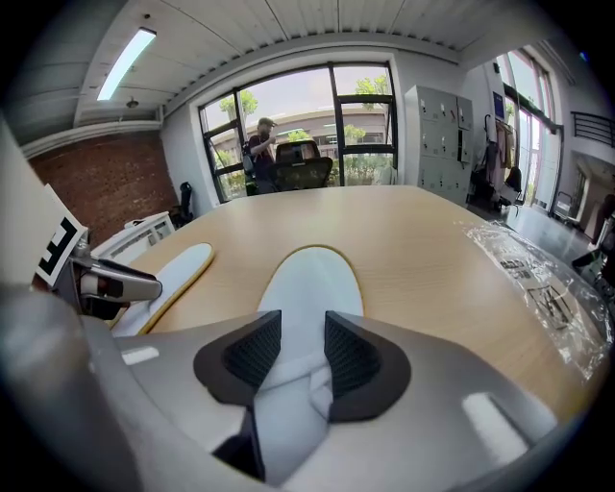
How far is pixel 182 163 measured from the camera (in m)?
2.137

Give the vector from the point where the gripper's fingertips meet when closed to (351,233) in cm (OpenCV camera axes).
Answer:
(8.3, -6.6, 13.0)

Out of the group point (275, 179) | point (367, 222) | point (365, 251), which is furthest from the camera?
point (275, 179)

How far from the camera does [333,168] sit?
2.177 m

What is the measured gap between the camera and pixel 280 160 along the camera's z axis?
0.972 meters

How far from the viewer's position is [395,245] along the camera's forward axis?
0.188 metres

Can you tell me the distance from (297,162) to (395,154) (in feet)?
6.120

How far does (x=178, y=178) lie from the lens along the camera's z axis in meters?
2.302

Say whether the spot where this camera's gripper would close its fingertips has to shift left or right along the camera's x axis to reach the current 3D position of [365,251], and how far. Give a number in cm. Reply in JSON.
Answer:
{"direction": "right", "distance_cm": 8.8}

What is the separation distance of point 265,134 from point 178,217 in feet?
7.676

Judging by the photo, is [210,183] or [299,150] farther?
[210,183]

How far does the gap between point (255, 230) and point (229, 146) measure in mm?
2879

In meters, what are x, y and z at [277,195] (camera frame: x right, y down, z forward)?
(-0.138, -0.221, 0.662)

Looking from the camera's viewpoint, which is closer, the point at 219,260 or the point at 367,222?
the point at 219,260

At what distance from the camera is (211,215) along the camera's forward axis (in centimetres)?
51.5

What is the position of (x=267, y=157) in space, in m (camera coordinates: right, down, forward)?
(-0.442, -0.976, 1.492)

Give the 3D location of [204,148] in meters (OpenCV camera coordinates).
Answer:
(-1.949, -1.790, 2.134)

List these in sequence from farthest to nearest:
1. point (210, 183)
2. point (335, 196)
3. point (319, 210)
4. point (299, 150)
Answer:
point (210, 183) → point (299, 150) → point (335, 196) → point (319, 210)

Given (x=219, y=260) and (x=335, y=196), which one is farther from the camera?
(x=335, y=196)

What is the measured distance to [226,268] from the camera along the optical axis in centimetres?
18.1

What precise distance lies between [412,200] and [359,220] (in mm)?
253

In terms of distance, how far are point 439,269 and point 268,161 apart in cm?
177.0

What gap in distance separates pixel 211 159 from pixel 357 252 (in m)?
3.277

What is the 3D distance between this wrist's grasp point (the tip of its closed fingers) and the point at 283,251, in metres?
0.116

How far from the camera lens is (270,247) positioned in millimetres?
228

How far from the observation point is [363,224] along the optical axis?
10.36 inches
